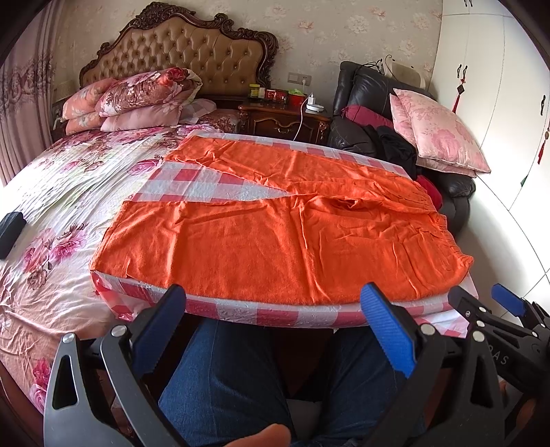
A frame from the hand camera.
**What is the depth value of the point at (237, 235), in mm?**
363 mm

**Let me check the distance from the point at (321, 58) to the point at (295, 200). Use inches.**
57.8 in

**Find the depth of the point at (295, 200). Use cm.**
43.1 cm

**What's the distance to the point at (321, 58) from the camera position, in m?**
1.201 m

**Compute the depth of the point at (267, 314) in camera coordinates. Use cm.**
28.2 cm

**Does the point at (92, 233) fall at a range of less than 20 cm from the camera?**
no

